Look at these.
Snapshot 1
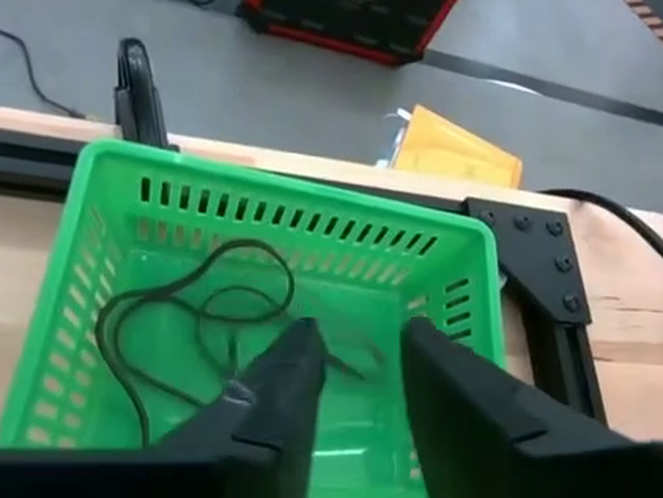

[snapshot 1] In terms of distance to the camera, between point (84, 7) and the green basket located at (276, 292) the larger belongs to point (84, 7).
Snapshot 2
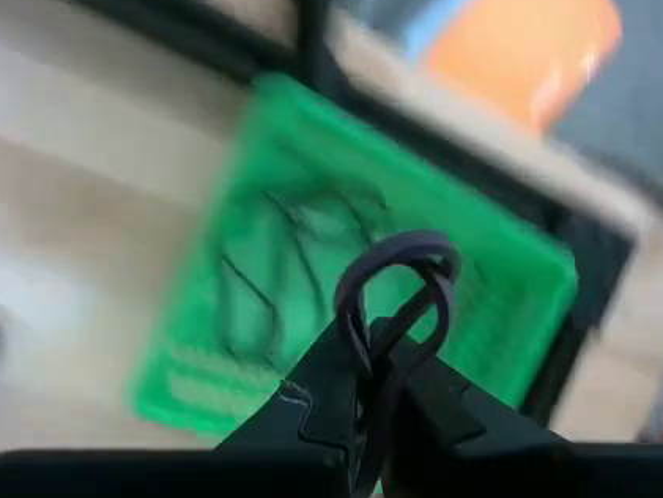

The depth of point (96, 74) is 7.4 inches.
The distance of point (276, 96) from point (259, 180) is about 2.3 inches.
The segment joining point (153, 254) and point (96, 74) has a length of 2.8 inches.
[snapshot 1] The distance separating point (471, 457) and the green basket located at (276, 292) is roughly 6.2 inches.
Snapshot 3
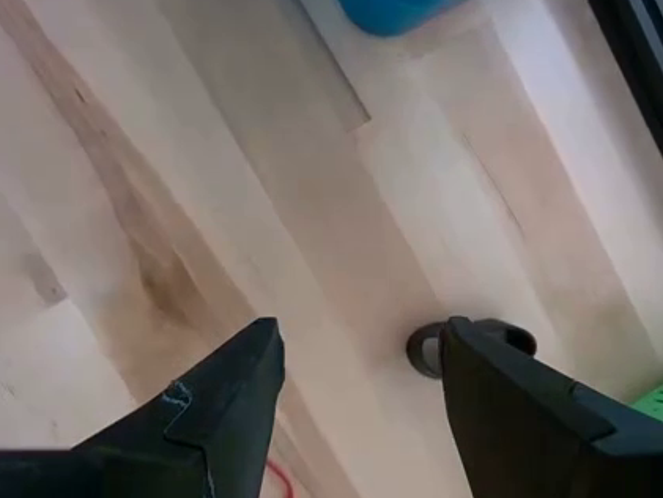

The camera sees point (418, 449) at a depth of 9.0 inches.
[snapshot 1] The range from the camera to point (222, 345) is 8.1 inches.
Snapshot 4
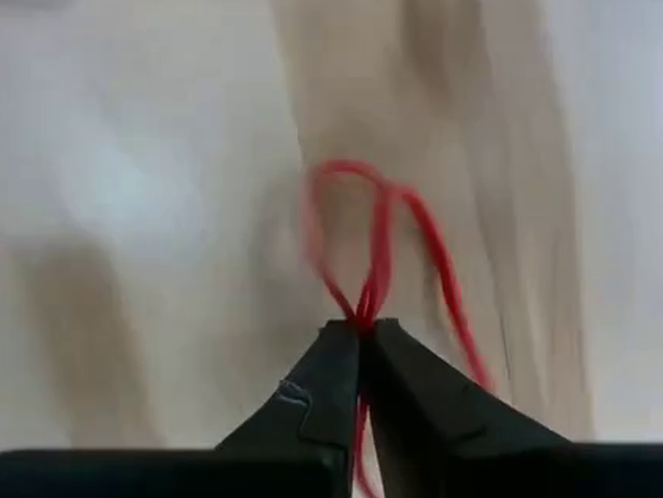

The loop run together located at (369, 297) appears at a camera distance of 4.5 inches.
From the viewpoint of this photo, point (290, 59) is 4.1 inches away.
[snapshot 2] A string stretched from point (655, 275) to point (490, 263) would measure 5.9 inches.
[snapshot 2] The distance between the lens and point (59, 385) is 8.0 inches.
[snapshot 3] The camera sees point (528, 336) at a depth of 8.7 inches.
